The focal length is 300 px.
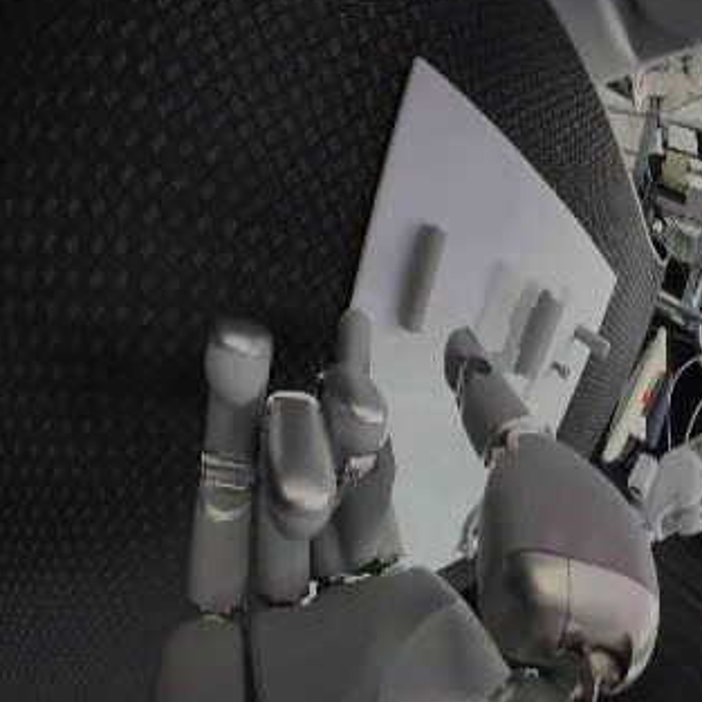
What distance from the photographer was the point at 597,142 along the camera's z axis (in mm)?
208

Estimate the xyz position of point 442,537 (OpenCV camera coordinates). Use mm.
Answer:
(105, 176, 314)

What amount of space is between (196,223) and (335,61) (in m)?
0.087

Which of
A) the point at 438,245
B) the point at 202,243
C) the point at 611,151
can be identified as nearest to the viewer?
the point at 202,243

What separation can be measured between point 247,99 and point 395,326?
0.418 feet

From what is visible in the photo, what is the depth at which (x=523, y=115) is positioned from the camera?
0.169 m

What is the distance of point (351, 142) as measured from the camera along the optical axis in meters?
0.141

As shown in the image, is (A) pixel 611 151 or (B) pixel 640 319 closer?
(A) pixel 611 151

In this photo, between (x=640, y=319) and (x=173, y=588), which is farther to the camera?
(x=640, y=319)

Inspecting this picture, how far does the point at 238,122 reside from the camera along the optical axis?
0.389 feet

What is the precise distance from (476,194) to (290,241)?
0.118 meters

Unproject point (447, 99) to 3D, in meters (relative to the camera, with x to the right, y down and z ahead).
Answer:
(0.049, -0.116, 0.146)

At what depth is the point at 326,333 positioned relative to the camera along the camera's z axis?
0.171m

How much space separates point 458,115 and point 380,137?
0.052 meters

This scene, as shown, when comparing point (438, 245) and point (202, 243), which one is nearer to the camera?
point (202, 243)

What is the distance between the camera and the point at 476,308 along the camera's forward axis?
0.207 meters

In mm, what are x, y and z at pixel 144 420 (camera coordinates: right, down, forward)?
(-111, 26, 141)

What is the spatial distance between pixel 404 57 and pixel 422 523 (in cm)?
31.0

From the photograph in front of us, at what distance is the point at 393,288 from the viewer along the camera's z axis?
17.4 centimetres

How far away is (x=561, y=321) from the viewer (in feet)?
0.869

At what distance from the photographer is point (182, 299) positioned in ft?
0.438

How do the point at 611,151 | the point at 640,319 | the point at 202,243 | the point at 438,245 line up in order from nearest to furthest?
the point at 202,243 < the point at 438,245 < the point at 611,151 < the point at 640,319

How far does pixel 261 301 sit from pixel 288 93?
0.081m
